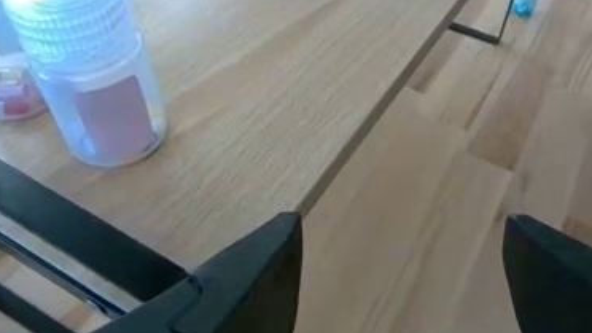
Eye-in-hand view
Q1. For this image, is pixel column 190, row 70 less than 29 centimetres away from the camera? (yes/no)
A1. Yes.

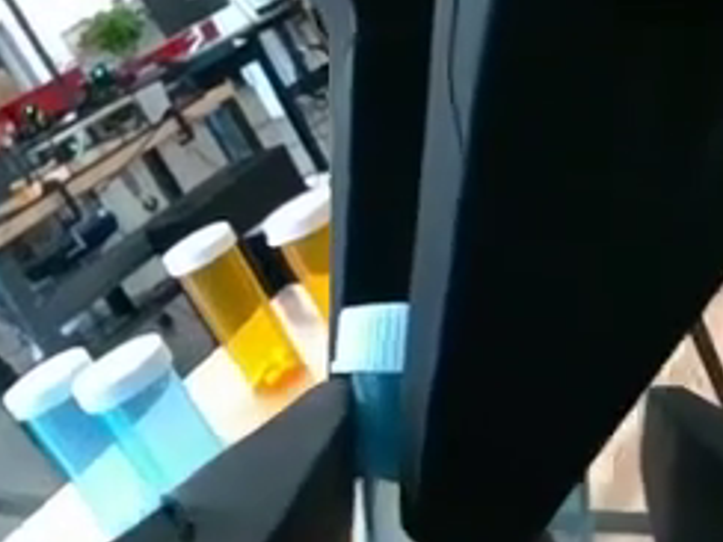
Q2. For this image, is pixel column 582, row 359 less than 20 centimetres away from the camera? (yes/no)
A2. Yes.

